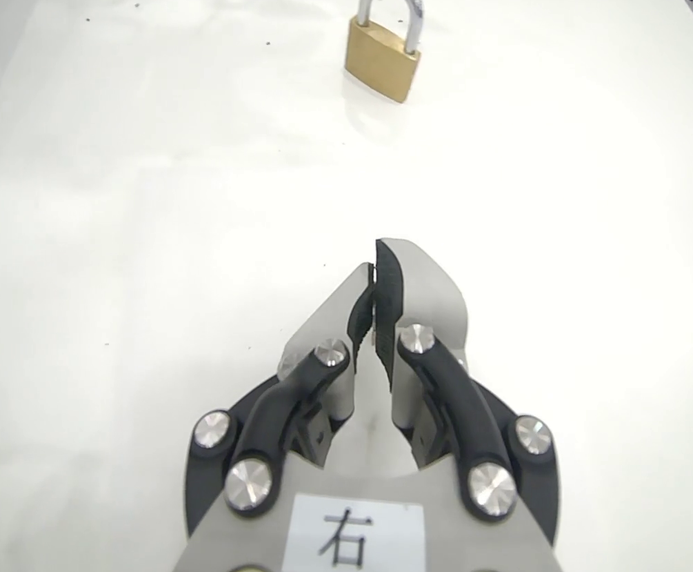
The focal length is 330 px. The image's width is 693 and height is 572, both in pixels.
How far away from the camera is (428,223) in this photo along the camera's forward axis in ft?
0.582

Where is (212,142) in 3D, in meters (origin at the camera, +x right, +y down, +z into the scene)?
(-0.075, -0.081, 0.177)

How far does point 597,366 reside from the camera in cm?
16.7

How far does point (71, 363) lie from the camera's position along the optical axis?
142 millimetres

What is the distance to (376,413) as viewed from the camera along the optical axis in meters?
0.149

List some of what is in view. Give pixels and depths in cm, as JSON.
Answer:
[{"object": "padlock", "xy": [384, 62], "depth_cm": 17.8}]

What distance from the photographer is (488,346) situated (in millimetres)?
163

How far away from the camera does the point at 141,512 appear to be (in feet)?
0.428

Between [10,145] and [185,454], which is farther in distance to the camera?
[10,145]

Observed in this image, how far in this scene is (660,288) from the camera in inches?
7.22

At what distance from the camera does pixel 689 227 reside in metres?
0.198

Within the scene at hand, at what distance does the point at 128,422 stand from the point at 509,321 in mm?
182

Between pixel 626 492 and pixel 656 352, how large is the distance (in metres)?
0.076

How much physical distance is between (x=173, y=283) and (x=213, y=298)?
2.1 cm

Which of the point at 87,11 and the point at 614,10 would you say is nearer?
the point at 87,11

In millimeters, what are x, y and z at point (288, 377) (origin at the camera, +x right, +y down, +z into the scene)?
(-13, 21, 78)

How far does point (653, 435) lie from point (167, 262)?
0.854 ft

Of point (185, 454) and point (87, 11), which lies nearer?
point (185, 454)
